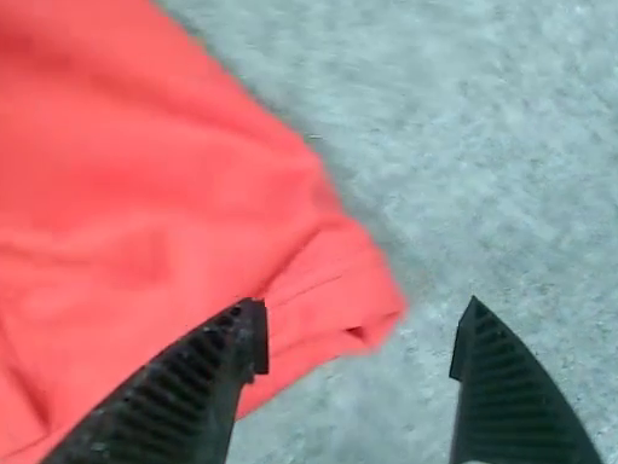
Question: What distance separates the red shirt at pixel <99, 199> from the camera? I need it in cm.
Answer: The depth is 21.5 centimeters.

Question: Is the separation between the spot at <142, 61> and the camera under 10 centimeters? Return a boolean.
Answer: False

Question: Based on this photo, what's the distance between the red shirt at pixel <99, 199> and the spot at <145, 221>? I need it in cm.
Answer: roughly 1.9 centimeters

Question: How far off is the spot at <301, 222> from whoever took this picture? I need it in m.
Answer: Close to 0.221 meters.

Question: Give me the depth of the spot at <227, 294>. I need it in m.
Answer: Roughly 0.226 meters.

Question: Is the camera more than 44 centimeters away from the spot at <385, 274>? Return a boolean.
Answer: False

